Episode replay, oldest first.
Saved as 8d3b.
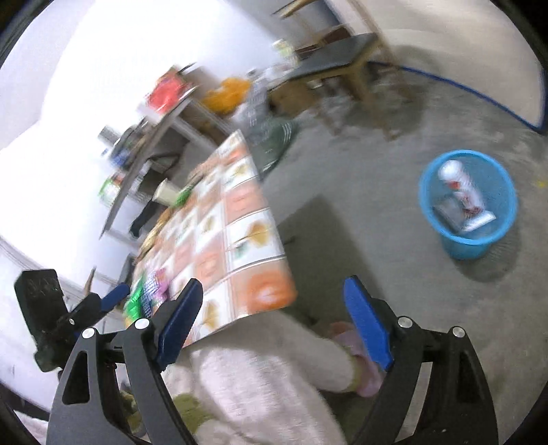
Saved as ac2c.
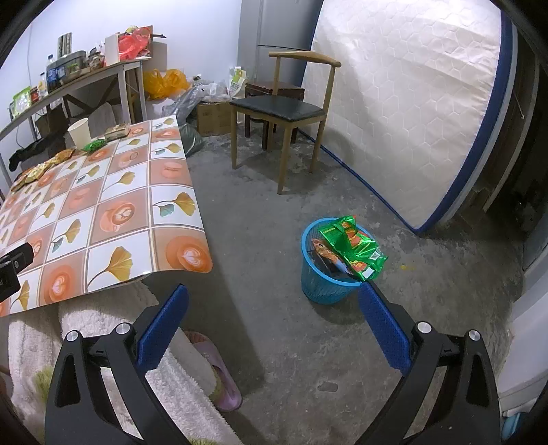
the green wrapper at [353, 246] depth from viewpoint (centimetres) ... 61.3
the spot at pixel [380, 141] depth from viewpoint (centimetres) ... 103.6
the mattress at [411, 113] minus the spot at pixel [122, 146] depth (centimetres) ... 39.0
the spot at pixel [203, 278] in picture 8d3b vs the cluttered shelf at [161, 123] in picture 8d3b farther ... cluttered shelf at [161, 123] in picture 8d3b
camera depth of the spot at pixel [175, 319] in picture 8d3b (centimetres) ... 7.9
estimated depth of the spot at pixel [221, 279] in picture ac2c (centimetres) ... 72.7
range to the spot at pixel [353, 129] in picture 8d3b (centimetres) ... 97.3
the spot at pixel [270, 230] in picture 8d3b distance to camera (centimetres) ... 31.3
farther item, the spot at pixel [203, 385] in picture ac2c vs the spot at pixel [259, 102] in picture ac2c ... spot at pixel [259, 102] in picture ac2c
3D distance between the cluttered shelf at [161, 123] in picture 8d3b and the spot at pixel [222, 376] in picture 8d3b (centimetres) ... 109.8
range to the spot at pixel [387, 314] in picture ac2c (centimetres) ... 7.7
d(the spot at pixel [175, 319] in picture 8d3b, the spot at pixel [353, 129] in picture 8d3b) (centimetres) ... 115.6
